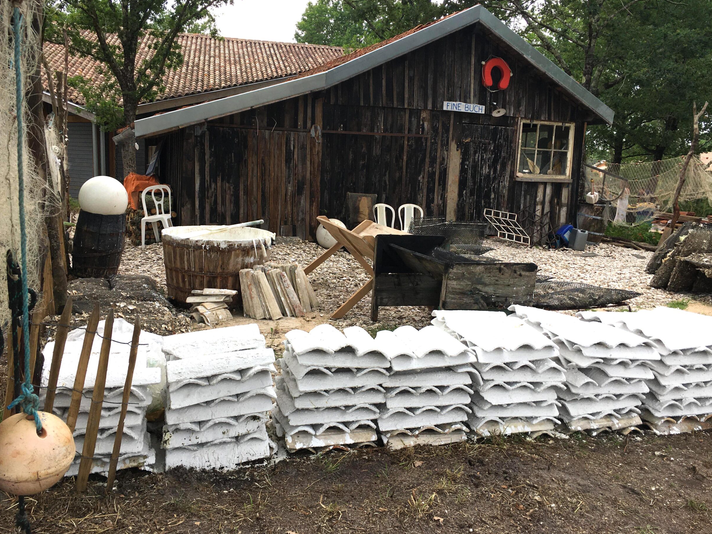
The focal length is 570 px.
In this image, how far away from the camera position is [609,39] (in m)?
20.0

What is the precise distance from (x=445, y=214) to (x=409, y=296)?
654 centimetres

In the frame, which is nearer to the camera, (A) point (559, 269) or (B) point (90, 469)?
(B) point (90, 469)

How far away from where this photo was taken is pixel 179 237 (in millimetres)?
6591

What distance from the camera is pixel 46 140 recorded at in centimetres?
528

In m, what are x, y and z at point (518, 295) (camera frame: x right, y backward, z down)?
(1.60, -5.62, 0.29)

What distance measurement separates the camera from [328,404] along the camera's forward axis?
3.58m

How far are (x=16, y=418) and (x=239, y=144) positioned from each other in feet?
28.2

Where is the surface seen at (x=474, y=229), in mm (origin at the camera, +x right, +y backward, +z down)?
(2286, -10933, -720)

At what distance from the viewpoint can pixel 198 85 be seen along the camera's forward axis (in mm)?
16985

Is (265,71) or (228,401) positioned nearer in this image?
(228,401)

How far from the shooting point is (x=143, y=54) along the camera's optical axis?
19284 millimetres

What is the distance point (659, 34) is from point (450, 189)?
12.8 meters

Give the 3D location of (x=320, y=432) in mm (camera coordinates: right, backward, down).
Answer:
(-224, -3597, 1038)

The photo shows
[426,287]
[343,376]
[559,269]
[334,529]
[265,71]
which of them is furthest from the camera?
[265,71]

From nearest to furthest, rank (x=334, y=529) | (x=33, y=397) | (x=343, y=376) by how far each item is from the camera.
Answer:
1. (x=33, y=397)
2. (x=334, y=529)
3. (x=343, y=376)

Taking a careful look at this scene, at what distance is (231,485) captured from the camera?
324 cm

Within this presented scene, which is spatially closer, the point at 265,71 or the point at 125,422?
the point at 125,422

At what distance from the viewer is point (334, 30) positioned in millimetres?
49442

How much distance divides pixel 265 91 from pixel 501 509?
8.26 metres

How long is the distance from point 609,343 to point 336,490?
2157 millimetres

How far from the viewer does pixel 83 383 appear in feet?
9.85

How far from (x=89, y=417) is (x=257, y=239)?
395 cm
